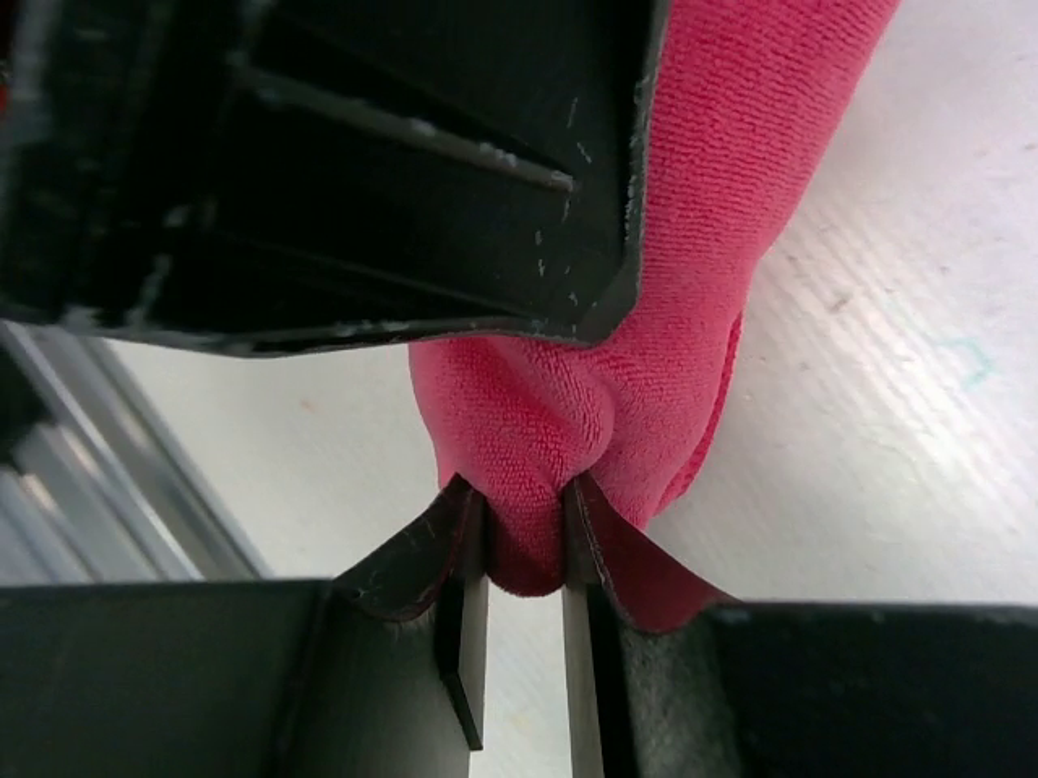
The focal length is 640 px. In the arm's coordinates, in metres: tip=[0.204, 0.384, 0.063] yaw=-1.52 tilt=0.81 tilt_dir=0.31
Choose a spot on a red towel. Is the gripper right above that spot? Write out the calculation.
Red towel: at (758, 76)
Where the gripper would land: (571, 441)
Error right in the picture ≈ 0.048 m
Error up in the picture ≈ 0.077 m
Picture right, in the arm's axes = (cos(yaw), sin(yaw)) = (cos(-1.52), sin(-1.52)) = (0.051, -0.999)
Picture up, in the arm's axes = (-sin(yaw), cos(yaw)) = (0.999, 0.051)
Move = error right × picture right + error up × picture up = 0.048 × (0.051, -0.999) + 0.077 × (0.999, 0.051) = (0.079, -0.044) m
New position = tip + move = (0.204, 0.384) + (0.079, -0.044) = (0.283, 0.340) m
Distance to move = √(0.079² + (-0.044)²) = 0.090 m
Lined up (within 0.02 m)? 0.090 ≥ 0.02, so no
